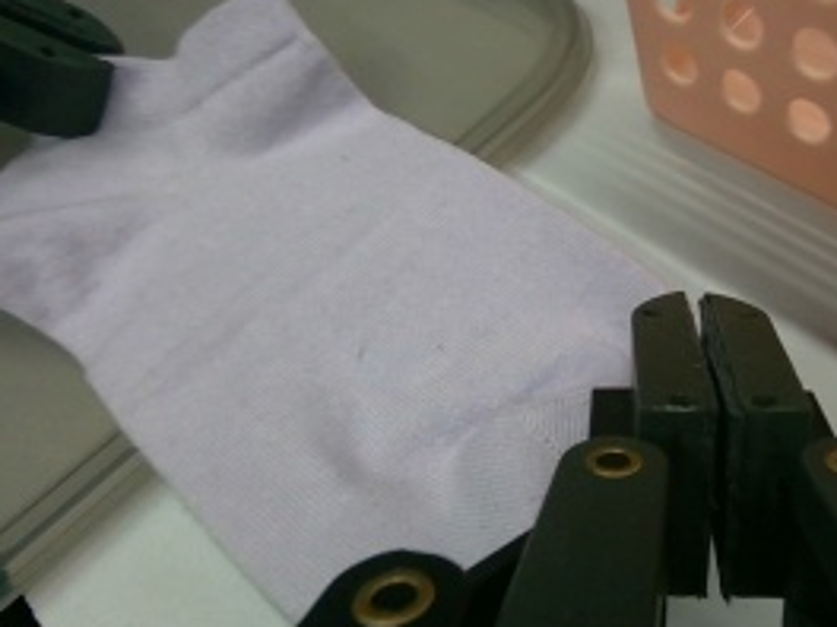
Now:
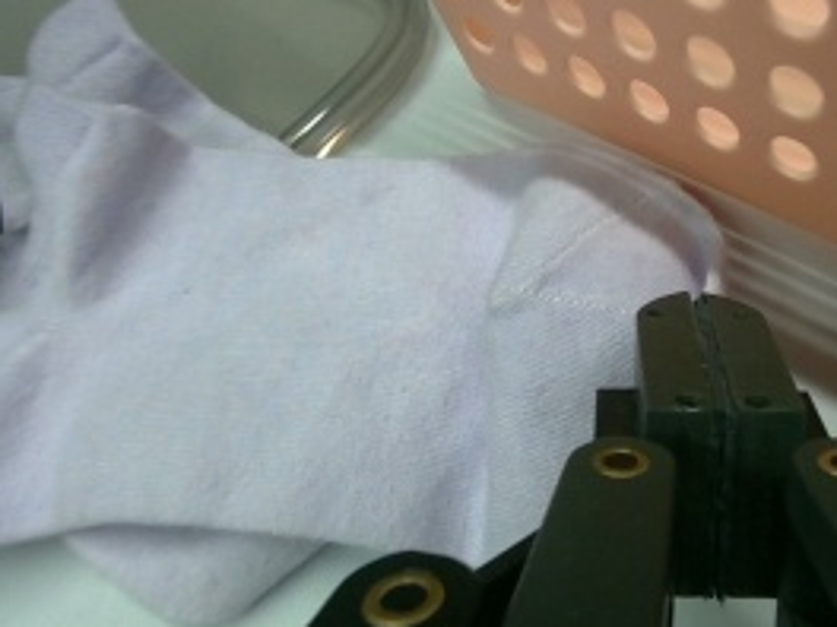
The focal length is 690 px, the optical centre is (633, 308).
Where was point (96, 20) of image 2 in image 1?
[271, 16]
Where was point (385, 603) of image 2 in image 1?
on the gripper
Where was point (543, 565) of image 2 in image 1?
on the gripper
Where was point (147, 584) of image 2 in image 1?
out of view
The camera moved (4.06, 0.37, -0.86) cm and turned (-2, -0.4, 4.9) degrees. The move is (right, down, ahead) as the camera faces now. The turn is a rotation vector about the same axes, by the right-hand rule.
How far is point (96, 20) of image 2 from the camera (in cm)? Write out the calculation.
Match in image 1: (271, 16)
Lens distortion: small
Corrected for the turn = (271, 16) rotated by (2, 0.4, -4.9) degrees = (247, 21)
Disparity in x = 247 - 96 = 151 px
Pixels from centre = 247 - 633 = -386 px
Depth = (focal length · move right - pixels from centre · move ahead) / disparity = (690 · 4.06 - (-386) · (-0.86)) / 151 = (2801.4 - 331.96) / 151 = 2469.44 / 151 = 16.4 cm
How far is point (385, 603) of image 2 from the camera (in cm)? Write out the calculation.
Match in image 1: it moves with the camera, so can't triangulate
Estimated depth ≈ 5.8 cm
